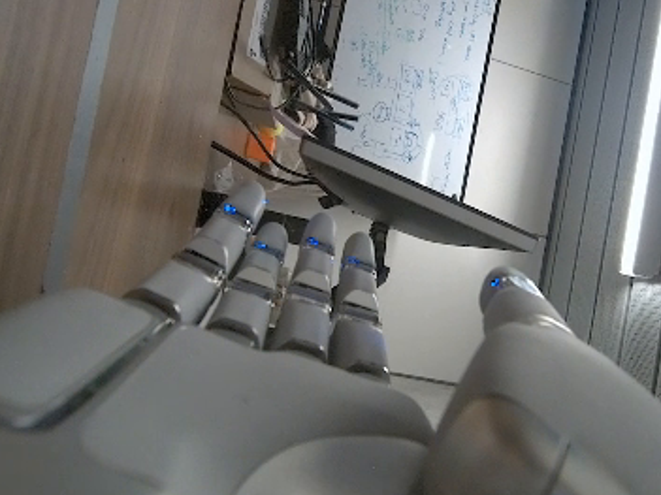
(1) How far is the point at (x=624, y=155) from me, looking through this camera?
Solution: 1855 mm
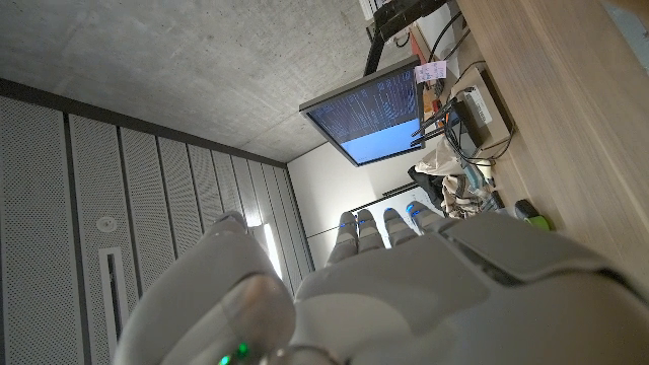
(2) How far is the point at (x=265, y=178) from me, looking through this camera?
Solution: 2271 mm
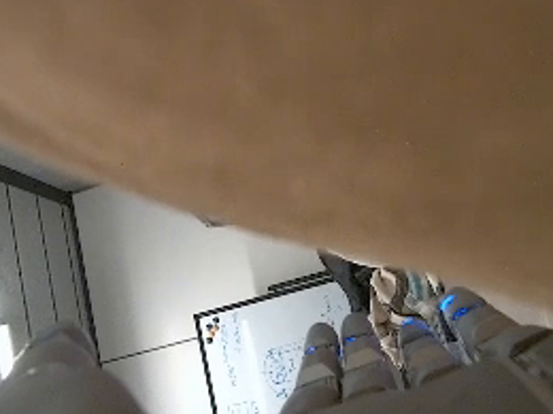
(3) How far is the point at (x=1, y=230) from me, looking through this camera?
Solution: 2005 mm
